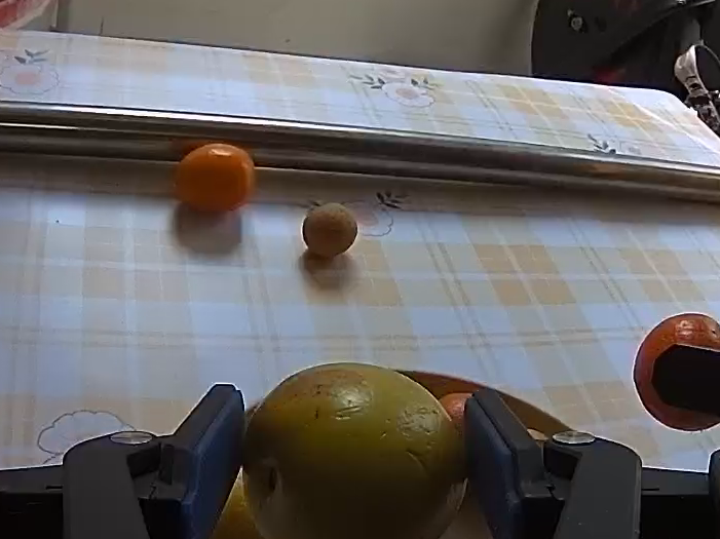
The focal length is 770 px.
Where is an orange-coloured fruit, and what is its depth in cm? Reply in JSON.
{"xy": [218, 174], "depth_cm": 37.7}
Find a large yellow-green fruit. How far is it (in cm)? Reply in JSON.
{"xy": [354, 461], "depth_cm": 13.1}
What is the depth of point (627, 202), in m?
0.513
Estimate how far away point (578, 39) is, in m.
1.400
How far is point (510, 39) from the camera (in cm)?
172.1
